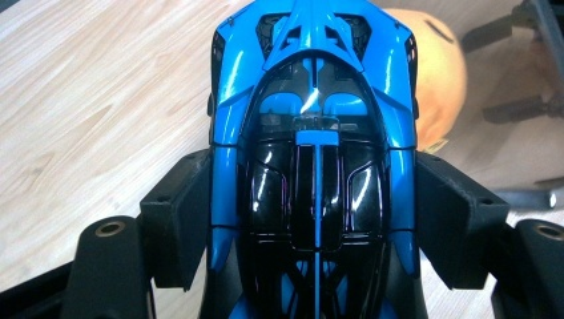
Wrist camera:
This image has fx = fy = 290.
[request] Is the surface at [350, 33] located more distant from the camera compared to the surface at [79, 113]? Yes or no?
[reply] No
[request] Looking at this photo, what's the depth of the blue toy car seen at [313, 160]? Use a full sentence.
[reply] Relative to the camera, the blue toy car seen at [313, 160] sits at a depth of 82 mm.
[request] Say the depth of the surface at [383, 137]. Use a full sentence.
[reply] The surface at [383, 137] appears at a camera distance of 87 mm.
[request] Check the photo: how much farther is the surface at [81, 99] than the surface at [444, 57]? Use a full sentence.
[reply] The range offset of the surface at [81, 99] beyond the surface at [444, 57] is 80 mm.
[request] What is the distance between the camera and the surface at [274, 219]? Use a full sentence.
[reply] The z-distance from the camera to the surface at [274, 219] is 82 mm.
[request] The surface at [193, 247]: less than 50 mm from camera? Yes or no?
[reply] No
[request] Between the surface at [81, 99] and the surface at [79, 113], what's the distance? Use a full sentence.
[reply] The actual distance between the surface at [81, 99] and the surface at [79, 113] is close to 17 mm.
